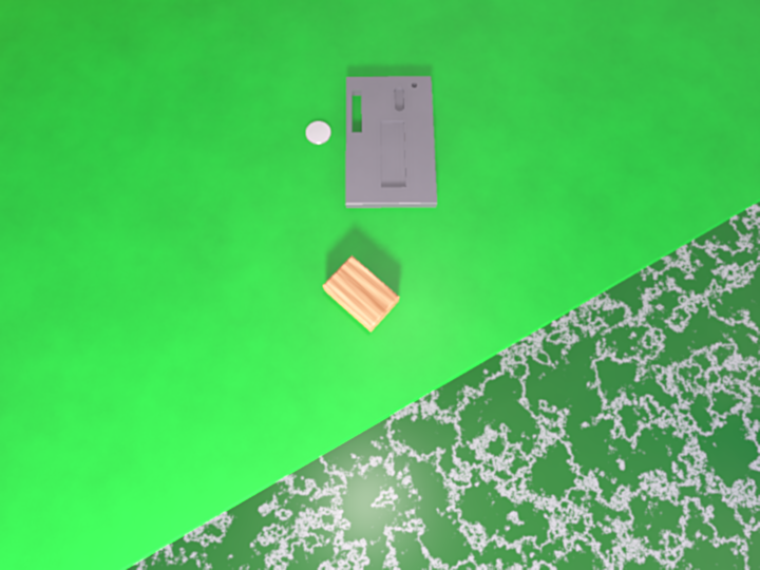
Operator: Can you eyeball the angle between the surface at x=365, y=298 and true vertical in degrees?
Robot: 90
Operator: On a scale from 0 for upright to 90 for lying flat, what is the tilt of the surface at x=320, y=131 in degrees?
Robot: 90
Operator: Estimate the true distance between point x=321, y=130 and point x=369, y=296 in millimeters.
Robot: 178
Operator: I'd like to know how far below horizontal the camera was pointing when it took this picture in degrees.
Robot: 76
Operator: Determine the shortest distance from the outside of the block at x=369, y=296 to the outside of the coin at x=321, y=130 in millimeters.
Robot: 124
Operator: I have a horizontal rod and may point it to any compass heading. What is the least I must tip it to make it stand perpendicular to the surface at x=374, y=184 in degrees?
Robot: 90
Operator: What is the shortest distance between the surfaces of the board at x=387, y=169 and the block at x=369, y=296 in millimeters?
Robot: 53
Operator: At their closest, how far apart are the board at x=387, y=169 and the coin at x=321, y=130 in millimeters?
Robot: 15
